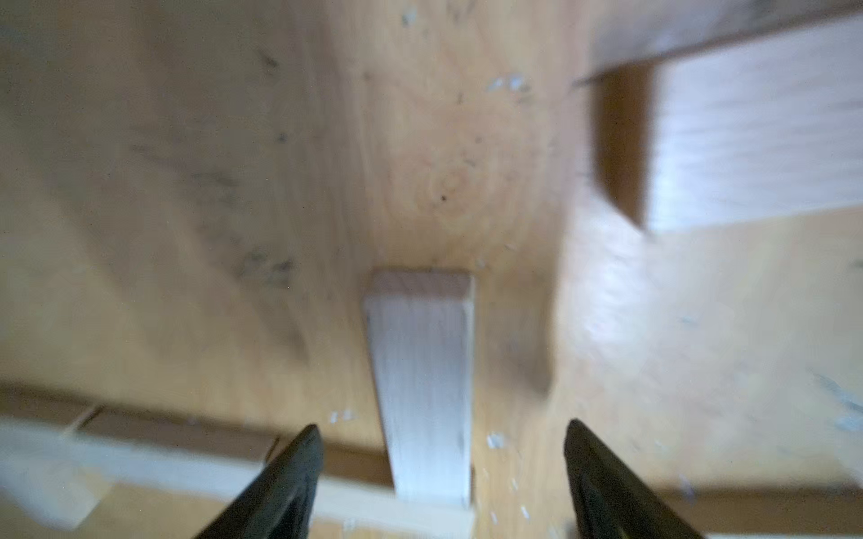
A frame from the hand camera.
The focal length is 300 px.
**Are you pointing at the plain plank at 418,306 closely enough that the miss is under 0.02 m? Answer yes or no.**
no

